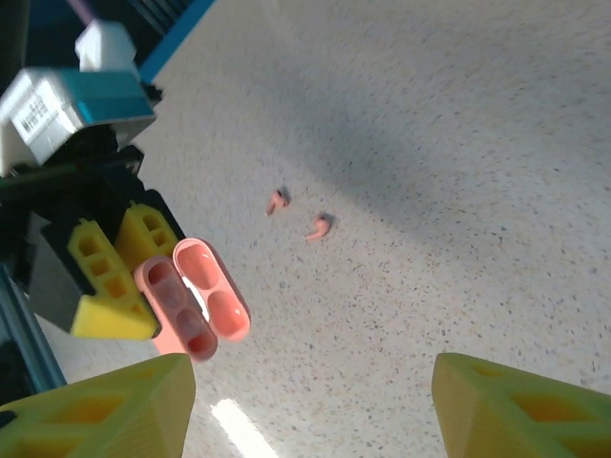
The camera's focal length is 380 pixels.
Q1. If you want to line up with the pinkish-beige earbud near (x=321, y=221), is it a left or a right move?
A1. right

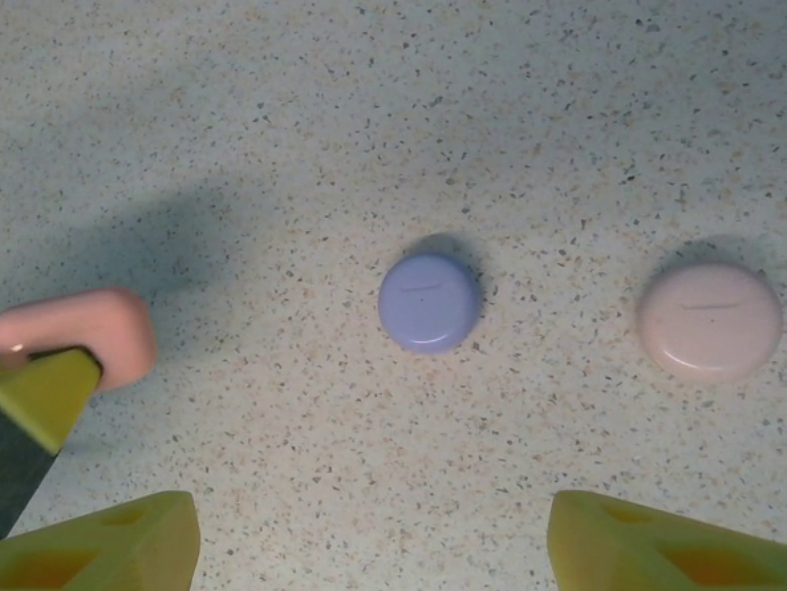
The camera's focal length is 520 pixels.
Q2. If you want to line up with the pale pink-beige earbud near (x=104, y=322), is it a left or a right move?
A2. left

